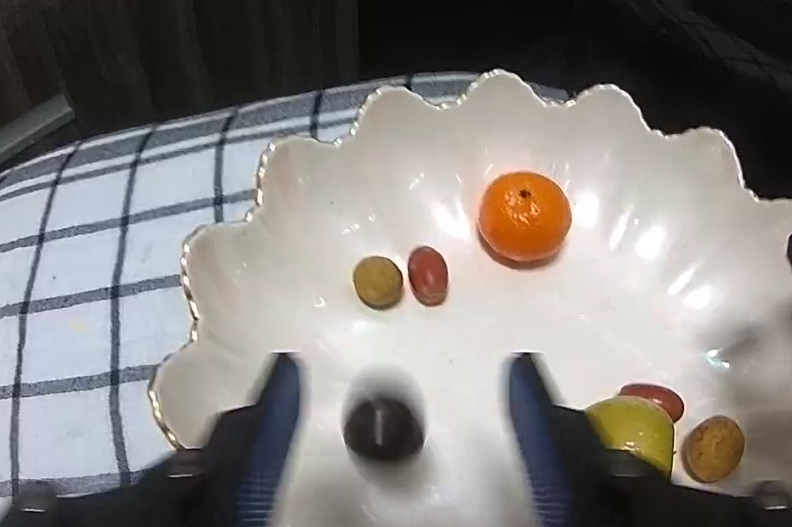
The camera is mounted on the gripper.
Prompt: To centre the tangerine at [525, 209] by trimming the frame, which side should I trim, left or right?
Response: left

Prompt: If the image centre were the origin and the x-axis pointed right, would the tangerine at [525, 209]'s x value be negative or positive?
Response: positive

